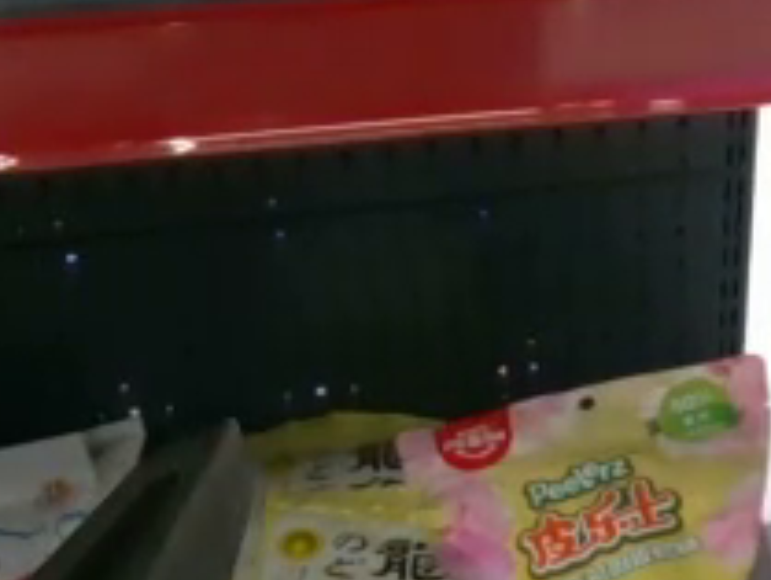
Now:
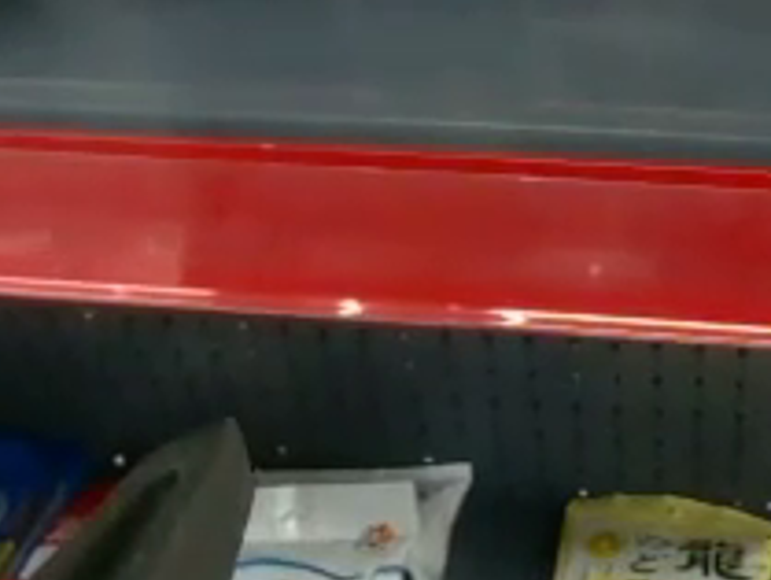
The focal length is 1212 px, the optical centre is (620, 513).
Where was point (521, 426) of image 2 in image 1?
[180, 373]
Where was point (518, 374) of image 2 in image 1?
[167, 323]
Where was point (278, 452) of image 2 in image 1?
out of view
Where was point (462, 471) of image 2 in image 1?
[134, 426]
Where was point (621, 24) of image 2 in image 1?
out of view
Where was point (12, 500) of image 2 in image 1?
out of view
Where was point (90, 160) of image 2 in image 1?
out of view
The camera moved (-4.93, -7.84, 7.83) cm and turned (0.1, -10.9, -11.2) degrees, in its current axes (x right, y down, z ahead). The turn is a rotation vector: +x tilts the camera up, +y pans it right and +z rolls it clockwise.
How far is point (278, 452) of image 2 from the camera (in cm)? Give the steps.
Match in image 1: out of view, so can't triangulate
Depth by eye ≈ 79.8 cm
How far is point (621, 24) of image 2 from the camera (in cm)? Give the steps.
Match in image 1: out of view, so can't triangulate
Depth by eye ≈ 32.3 cm
